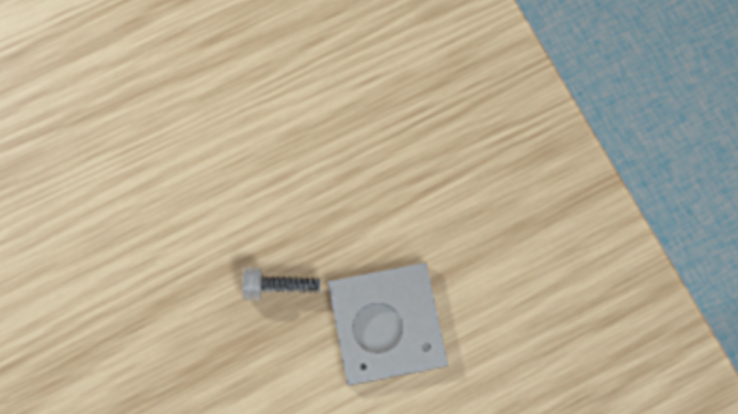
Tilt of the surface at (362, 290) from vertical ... 90°
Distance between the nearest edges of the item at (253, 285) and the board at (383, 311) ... 4 mm
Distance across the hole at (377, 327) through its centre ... 34 mm
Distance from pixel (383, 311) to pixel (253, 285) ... 90 mm
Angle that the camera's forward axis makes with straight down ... 15°
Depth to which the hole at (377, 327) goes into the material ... 7 mm
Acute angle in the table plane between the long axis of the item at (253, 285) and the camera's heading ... 89°
